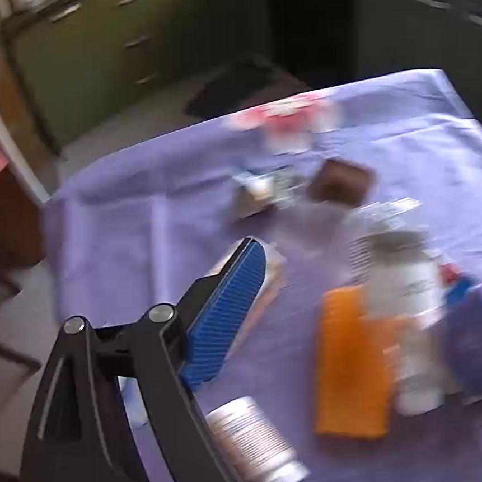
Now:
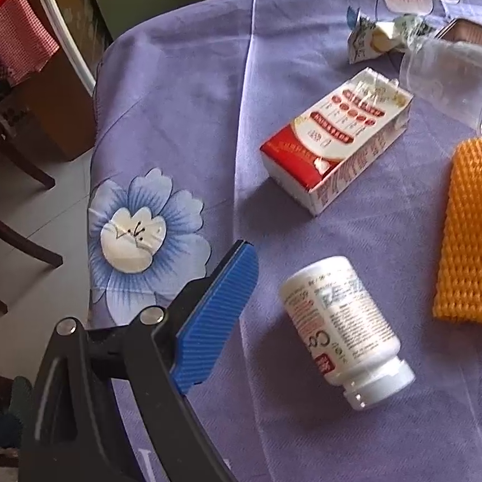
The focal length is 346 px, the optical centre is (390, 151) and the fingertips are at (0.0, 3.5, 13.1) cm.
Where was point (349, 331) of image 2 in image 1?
[249, 450]
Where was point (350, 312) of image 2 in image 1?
[248, 437]
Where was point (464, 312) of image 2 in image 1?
[340, 430]
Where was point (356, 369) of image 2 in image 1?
[258, 474]
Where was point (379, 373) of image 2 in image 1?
[277, 474]
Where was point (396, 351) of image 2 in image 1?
[292, 457]
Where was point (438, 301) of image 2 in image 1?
[319, 423]
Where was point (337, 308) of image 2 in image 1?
[237, 437]
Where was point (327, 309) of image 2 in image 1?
[230, 438]
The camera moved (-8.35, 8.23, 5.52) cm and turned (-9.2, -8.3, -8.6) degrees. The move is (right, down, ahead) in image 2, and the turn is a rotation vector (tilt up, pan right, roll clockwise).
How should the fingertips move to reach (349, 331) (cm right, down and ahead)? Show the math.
Match in image 1: (249, 450)
Lens distortion: too large to triangulate
Estimated depth ≈ 15.7 cm
Right of the camera ≈ -2.1 cm
Down from the camera ≈ 9.1 cm
From the fingertips = (right, down, depth) - fingertips = (-2.1, 9.1, 15.7) - (0.0, 3.5, 13.1) = (-2.1, 5.6, 2.6) cm
Is that point where the fingertips would close? no
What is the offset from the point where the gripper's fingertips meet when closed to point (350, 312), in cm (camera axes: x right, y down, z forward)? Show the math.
Match in image 1: (248, 437)
Lens distortion: too large to triangulate
Estimated depth ≈ 16.4 cm
Right of the camera ≈ -2.1 cm
Down from the camera ≈ 8.3 cm
From the fingertips = (right, down, depth) - fingertips = (-2.1, 8.3, 16.4) - (0.0, 3.5, 13.1) = (-2.1, 4.8, 3.3) cm
Is that point where the fingertips would close? no
